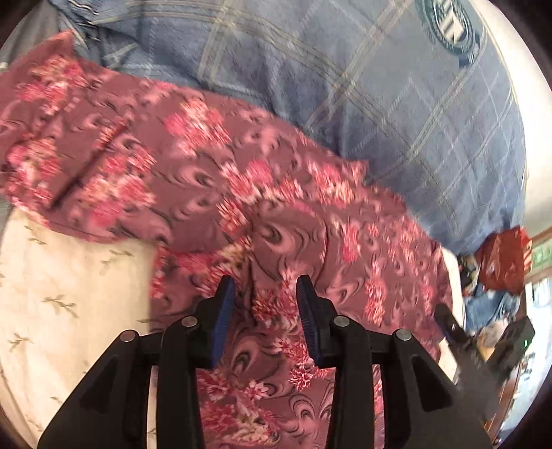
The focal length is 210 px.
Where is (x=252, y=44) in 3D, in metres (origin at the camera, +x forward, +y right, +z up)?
(0.157, -0.016, 0.184)

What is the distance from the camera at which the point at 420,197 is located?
31.1cm

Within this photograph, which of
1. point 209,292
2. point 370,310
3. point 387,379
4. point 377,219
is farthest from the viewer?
point 377,219

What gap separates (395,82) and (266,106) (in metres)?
0.164

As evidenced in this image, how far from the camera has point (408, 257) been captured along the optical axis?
0.251m

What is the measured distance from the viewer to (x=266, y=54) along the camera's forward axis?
0.549ft

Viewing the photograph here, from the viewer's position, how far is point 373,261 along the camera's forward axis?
0.670ft

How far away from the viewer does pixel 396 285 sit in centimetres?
21.3

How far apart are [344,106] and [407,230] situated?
205 mm

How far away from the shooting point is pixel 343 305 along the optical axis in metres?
0.161

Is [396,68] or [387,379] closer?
[387,379]

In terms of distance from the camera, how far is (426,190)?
298mm

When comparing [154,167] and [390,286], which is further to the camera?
[390,286]

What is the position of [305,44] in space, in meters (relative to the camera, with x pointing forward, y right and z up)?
(0.158, 0.039, 0.187)

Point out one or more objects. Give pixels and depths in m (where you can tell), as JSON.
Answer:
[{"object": "blue checked blanket", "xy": [345, 86], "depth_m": 0.193}, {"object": "red bag", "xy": [504, 259]}, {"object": "cream sheet", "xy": [61, 283]}]

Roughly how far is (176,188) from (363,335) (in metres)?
0.140

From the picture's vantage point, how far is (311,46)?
15.9 centimetres

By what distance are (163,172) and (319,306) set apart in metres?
0.132
